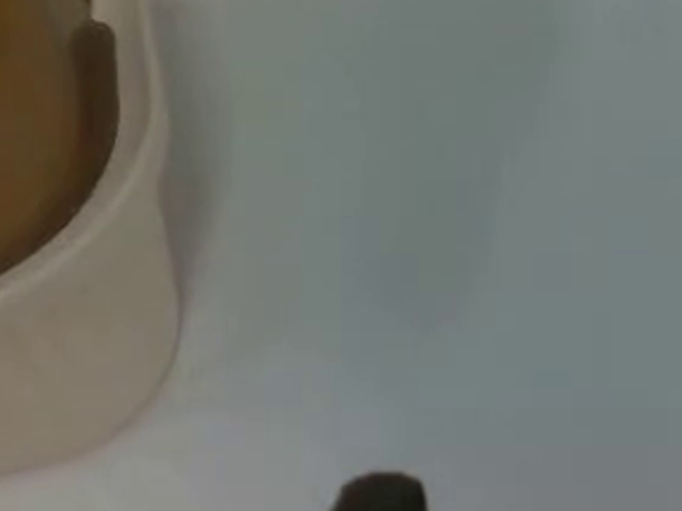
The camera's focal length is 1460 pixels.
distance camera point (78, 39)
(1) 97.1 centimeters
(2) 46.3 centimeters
2
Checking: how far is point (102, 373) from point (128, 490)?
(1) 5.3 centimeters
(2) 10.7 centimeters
1
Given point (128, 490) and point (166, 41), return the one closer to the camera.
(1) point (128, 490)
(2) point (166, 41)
1
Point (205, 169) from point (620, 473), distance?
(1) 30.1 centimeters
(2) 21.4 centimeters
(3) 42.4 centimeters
2
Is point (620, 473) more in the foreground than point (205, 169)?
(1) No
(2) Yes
2
